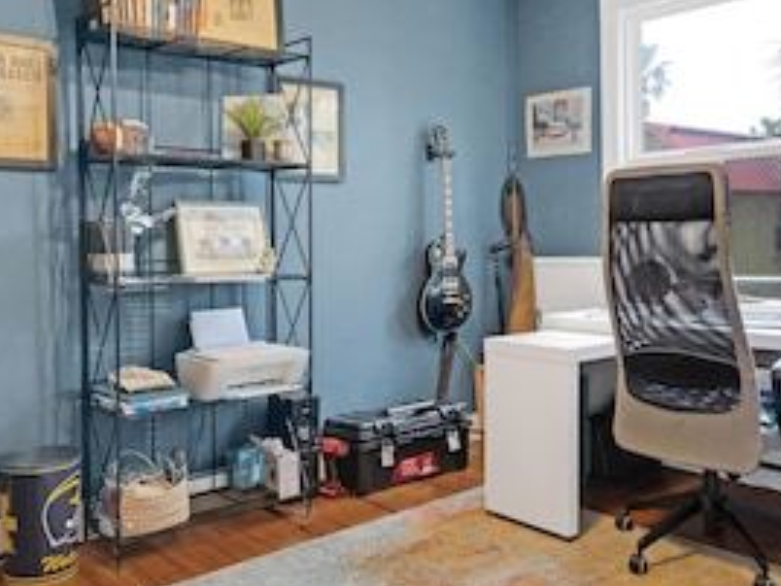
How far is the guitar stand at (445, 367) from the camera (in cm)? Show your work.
Endpoints: (450, 332), (440, 403)
Real size ~ 37.5 cm
Apparent size = sqrt((450 - 440)**2 + (403 - 332)**2) = 72 px
Focal length ~ 800 px
Distance = focal length * real size / apparent size = 800 * 37.5 / 72 = 416.7 cm
